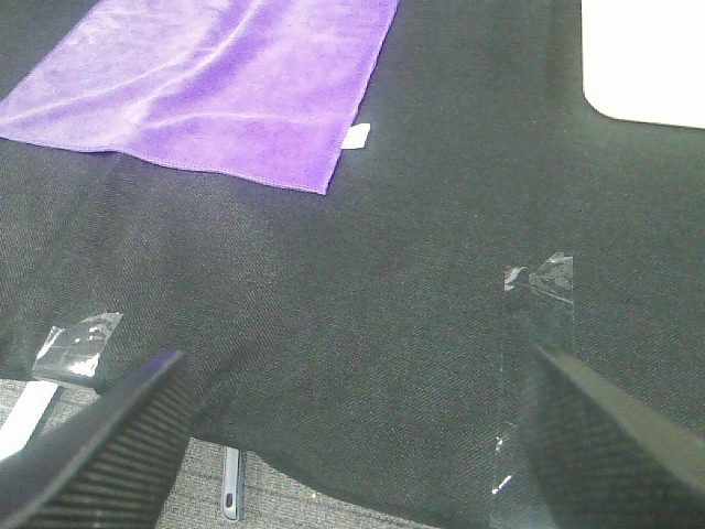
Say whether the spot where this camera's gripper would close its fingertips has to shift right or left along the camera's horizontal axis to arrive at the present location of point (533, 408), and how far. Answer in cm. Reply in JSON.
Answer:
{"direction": "right", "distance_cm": 3.7}

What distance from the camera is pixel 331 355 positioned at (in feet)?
1.121

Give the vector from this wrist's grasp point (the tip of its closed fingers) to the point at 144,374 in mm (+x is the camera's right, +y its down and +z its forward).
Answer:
(-39, -7, -18)

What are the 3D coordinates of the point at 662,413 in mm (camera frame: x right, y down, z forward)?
(175, 95, 315)

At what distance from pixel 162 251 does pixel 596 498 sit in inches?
13.67

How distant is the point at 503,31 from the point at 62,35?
417 mm

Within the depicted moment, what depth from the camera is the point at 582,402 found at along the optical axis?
0.094 metres

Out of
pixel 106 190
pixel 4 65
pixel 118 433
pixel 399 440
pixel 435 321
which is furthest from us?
pixel 4 65

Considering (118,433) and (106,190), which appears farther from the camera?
(106,190)

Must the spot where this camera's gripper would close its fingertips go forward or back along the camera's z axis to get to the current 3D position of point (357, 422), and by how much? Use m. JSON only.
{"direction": "forward", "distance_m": 0.199}

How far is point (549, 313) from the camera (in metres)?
0.351

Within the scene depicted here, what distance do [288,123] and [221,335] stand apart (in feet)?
0.623

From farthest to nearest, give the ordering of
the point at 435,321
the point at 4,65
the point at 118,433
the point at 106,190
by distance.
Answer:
the point at 4,65 > the point at 106,190 > the point at 435,321 > the point at 118,433

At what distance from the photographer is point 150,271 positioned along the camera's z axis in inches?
14.99

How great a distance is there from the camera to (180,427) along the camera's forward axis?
0.371 ft

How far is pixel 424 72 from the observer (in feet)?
1.581

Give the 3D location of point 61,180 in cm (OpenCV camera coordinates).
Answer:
(-22.6, -5.1, 43.2)

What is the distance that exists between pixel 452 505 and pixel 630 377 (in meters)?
0.130

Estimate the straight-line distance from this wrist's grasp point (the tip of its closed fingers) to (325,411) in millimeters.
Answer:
214

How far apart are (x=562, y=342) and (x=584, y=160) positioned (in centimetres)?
15.4

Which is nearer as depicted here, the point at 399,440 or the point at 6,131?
the point at 399,440

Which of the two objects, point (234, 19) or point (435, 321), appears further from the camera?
point (234, 19)

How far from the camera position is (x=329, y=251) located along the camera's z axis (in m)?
0.383

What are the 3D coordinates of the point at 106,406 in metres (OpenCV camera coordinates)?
(-0.041, 0.026, 0.092)

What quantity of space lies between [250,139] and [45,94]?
7.75 inches

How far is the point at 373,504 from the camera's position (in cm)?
30.1

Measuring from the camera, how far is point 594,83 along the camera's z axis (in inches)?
18.27
